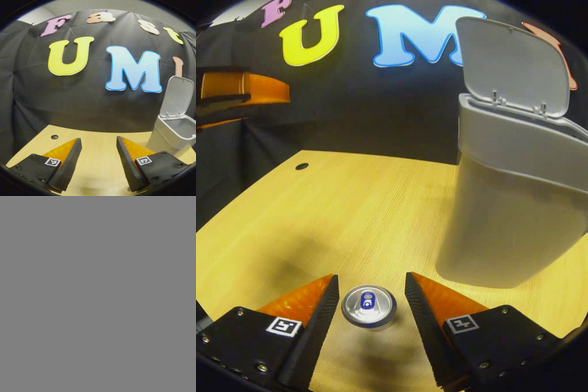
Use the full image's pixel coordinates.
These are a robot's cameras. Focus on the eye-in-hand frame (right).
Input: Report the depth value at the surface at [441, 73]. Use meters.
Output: The depth is 0.361 m.
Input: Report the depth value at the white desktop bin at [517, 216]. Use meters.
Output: The depth is 0.143 m.
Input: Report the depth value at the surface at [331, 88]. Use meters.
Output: The depth is 0.480 m.
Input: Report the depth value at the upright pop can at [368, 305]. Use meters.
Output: The depth is 0.133 m.
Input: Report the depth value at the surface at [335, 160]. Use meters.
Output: The depth is 0.606 m.
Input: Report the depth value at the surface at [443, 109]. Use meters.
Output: The depth is 0.433 m.
